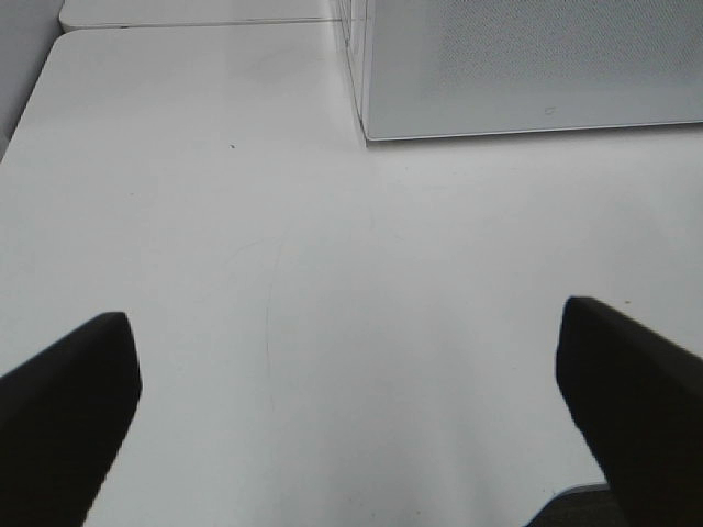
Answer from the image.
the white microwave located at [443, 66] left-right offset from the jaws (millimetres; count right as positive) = 85
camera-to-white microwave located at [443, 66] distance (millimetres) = 464
